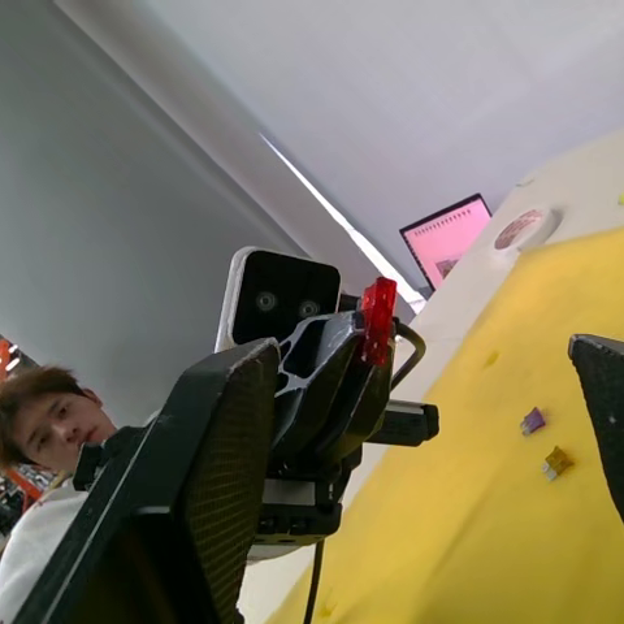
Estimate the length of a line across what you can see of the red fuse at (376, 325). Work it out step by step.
Physical size ≈ 2.1 cm
Edge pixels: (373, 363), (380, 277)
Size in the image = √((380 - 373)² + (363 - 277)²) = 86 px
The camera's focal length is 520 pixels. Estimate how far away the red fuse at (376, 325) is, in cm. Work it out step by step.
Depth = focal length × physical size / size in the image = 520 × 2.1 / 86 = 12.7 cm
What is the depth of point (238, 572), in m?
0.076
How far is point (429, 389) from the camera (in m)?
0.564
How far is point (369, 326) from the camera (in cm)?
12.5
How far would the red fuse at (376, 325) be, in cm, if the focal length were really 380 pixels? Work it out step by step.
Depth = focal length × physical size / size in the image = 380 × 2.1 / 86 = 9.3 cm
